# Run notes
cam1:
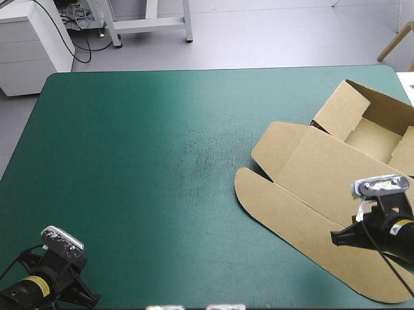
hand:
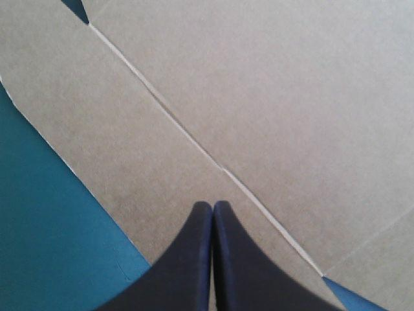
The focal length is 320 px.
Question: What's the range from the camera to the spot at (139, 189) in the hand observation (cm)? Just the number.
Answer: 26.7

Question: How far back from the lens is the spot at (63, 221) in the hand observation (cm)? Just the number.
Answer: 26.0

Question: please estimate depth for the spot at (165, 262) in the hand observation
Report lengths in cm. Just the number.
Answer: 7.9

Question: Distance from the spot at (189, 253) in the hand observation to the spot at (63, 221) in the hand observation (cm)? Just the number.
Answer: 21.2

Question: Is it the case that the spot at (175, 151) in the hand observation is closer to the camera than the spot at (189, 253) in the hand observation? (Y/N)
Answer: N.

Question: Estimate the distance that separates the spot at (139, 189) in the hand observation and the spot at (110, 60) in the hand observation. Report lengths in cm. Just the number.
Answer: 11.7

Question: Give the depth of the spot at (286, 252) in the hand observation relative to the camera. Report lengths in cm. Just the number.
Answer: 25.5

